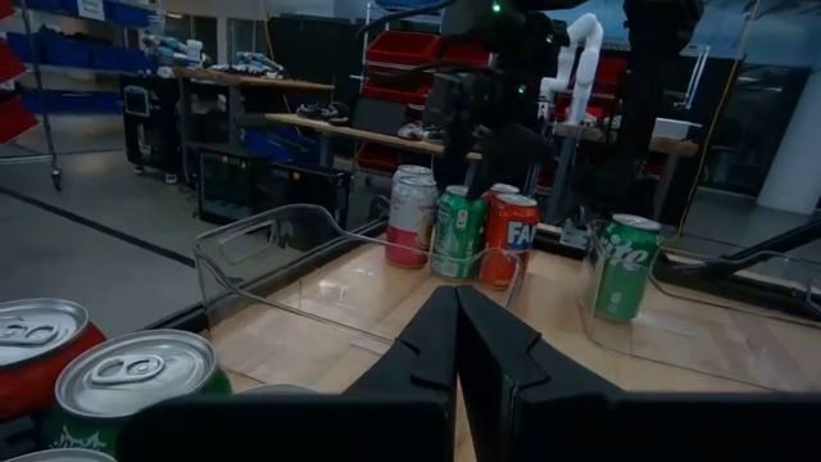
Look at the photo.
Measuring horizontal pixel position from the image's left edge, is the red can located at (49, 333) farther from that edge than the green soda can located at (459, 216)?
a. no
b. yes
a.
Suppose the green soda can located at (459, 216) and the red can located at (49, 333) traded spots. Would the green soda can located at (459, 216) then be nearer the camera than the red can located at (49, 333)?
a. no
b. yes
b.
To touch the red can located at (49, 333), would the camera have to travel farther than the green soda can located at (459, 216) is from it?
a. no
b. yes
a.
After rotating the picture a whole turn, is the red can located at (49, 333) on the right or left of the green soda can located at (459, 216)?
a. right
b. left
b.
